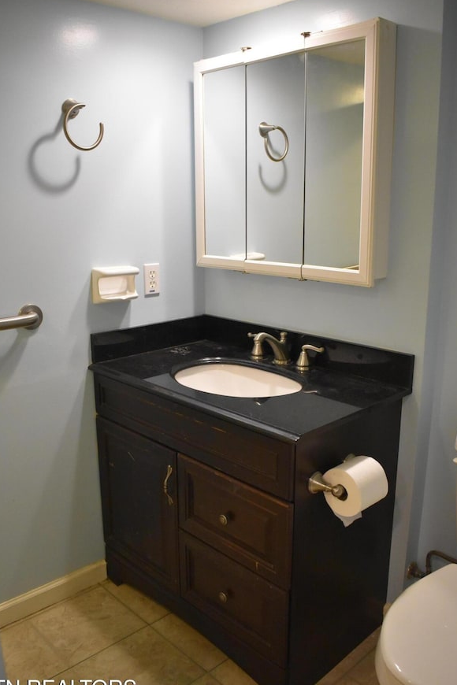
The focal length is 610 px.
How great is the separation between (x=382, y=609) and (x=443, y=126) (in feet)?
5.08

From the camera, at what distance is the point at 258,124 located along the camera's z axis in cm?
208

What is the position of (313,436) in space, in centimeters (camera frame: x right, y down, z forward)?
(22, 24, 158)

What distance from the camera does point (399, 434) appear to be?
1910mm

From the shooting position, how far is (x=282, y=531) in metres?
1.60

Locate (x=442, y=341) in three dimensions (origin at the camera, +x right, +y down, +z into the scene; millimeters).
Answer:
(657, -4, 1874)

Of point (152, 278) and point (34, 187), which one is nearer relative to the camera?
point (34, 187)

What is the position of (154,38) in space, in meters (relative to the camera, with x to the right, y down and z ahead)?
(-0.26, -1.06, 2.13)

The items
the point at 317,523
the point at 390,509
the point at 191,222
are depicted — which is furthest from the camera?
the point at 191,222

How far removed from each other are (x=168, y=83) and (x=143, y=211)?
468 millimetres

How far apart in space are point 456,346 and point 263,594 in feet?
3.02

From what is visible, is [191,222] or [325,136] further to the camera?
[191,222]

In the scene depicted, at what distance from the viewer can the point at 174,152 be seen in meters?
2.27

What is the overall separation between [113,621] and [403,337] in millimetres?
1380

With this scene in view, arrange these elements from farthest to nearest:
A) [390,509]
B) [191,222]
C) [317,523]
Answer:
1. [191,222]
2. [390,509]
3. [317,523]

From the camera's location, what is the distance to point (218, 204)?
226 centimetres

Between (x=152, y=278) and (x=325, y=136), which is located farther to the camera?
(x=152, y=278)

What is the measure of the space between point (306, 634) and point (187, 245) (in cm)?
143

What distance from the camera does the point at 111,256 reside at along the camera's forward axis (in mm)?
2161

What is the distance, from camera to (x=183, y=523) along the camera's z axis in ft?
6.32

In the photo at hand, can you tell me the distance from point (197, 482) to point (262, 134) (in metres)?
1.17

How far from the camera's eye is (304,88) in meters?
1.91

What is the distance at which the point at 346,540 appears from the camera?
179cm
